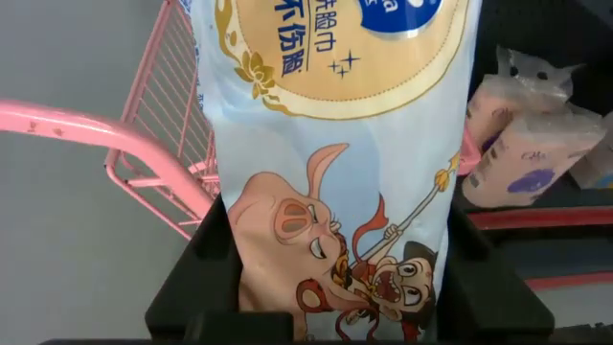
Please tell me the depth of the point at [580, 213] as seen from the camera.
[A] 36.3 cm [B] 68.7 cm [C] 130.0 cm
[B] 68.7 cm

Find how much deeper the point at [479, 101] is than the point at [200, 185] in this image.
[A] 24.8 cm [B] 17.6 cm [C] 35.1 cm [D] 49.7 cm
[A] 24.8 cm

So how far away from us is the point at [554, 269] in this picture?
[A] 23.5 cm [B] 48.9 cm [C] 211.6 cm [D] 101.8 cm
[D] 101.8 cm

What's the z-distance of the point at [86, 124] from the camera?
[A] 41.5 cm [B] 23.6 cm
[B] 23.6 cm

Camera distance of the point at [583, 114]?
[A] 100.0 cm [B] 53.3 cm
[B] 53.3 cm

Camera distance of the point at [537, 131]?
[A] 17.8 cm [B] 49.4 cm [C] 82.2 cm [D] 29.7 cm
[B] 49.4 cm

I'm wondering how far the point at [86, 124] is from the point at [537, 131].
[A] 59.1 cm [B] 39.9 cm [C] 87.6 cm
[A] 59.1 cm

